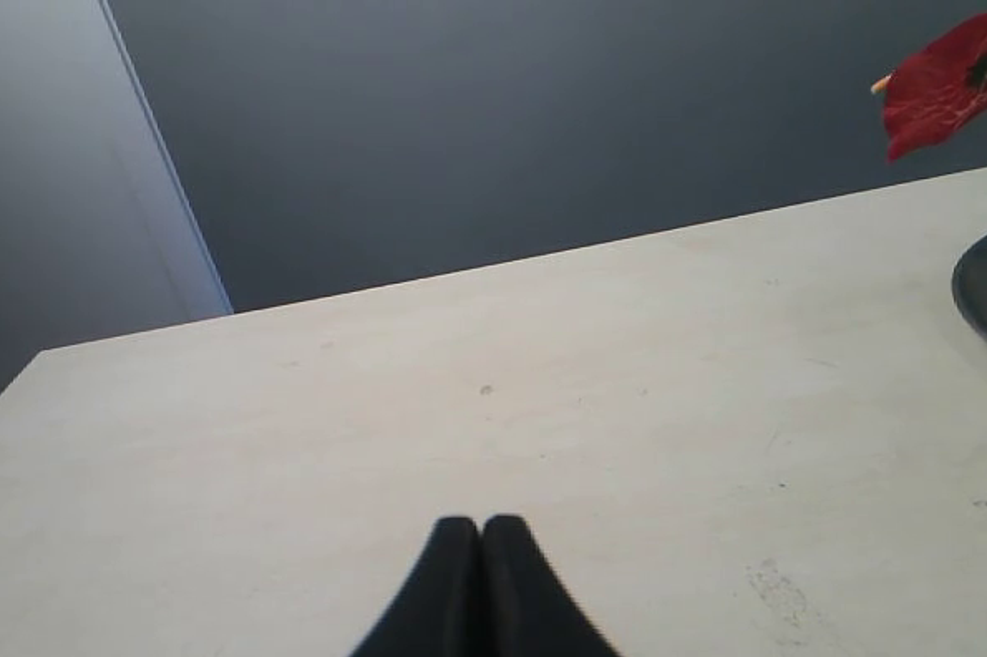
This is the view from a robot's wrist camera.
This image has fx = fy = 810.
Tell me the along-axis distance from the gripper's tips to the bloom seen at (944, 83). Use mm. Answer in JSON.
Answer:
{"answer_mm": 362}
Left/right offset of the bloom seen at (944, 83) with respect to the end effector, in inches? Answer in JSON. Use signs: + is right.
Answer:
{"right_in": 9.9}
